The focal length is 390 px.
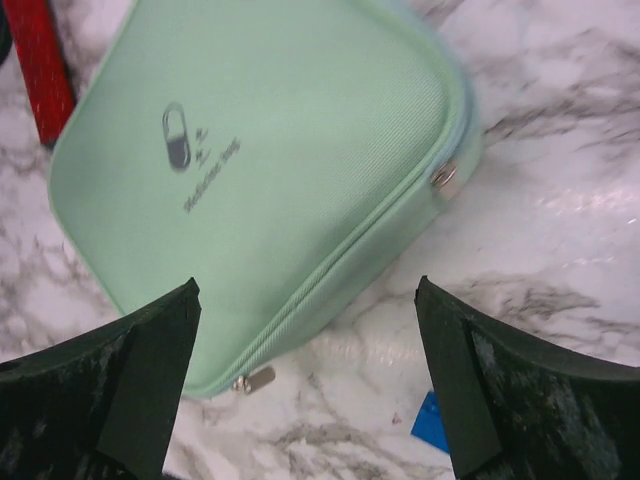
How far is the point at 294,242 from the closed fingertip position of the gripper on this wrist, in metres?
0.07

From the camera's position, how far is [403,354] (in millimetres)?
283

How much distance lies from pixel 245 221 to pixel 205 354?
8.2 centimetres

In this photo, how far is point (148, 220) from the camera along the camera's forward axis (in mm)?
249

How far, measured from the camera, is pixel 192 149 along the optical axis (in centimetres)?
23.2

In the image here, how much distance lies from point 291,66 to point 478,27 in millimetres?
141

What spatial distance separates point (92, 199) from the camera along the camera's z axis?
0.27 m

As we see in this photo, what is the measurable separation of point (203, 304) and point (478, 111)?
216 mm

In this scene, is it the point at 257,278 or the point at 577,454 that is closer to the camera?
the point at 577,454

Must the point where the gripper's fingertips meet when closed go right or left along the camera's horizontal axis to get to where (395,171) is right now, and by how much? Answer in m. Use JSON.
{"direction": "right", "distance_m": 0.040}

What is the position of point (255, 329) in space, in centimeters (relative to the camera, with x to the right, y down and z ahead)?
(-3.8, 4.9, 21.9)

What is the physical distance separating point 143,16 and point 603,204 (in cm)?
31.0

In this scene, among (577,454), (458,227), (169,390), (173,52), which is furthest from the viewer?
(458,227)

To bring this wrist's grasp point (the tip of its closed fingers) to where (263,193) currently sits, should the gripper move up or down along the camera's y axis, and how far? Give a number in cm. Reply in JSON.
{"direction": "up", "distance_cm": 4.6}

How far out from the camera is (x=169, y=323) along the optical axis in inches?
4.76

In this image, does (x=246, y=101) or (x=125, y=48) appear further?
(x=125, y=48)

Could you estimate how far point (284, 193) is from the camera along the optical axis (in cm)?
21.0

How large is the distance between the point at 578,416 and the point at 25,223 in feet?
1.90

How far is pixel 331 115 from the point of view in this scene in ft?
0.65

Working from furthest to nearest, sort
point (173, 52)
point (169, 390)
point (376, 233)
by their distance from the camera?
1. point (173, 52)
2. point (376, 233)
3. point (169, 390)

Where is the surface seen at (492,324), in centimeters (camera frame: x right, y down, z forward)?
(4.4, 2.1, 10.1)

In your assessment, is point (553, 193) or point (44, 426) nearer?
point (44, 426)

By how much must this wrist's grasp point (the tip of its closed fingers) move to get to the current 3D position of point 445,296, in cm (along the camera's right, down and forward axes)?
(4.6, -0.2, -2.1)

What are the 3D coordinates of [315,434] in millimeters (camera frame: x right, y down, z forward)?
(-6, 155, 314)

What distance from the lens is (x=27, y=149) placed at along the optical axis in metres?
0.47

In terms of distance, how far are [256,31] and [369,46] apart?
6.8 cm

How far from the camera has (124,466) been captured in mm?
94
